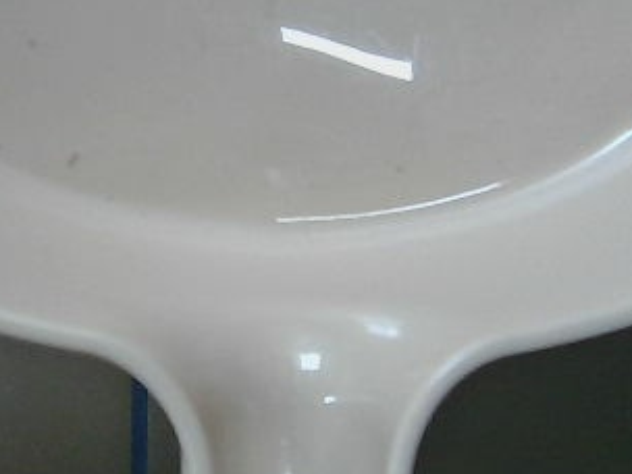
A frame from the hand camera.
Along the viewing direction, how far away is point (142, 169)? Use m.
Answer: Roughly 0.174 meters.
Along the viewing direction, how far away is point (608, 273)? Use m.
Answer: Roughly 0.149 meters.
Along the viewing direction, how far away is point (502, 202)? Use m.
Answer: Roughly 0.173 meters.
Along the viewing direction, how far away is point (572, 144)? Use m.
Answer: Roughly 0.176 meters.
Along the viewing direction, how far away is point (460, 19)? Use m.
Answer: Roughly 0.176 meters.
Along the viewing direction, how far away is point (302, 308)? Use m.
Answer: Roughly 0.148 meters.
